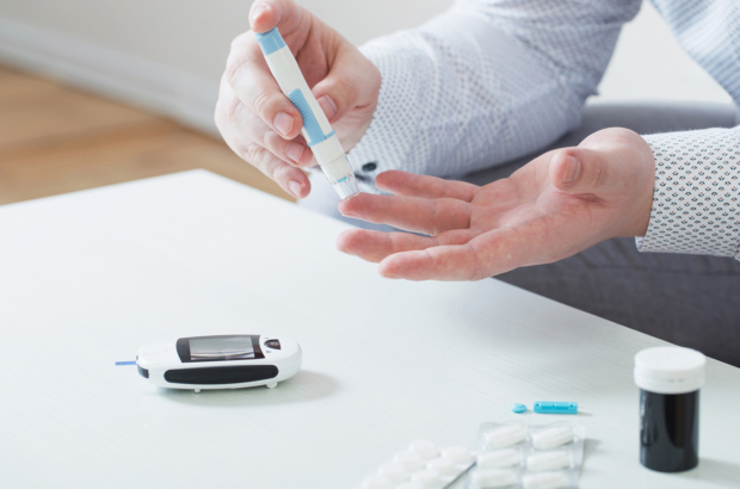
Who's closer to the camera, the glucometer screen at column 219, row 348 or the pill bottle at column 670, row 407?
the pill bottle
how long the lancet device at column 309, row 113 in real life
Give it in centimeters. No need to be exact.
11 cm
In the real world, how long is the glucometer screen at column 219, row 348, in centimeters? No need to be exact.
4 cm
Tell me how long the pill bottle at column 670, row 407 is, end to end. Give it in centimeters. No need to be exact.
6 cm
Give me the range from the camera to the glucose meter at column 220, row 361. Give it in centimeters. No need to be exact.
60 cm
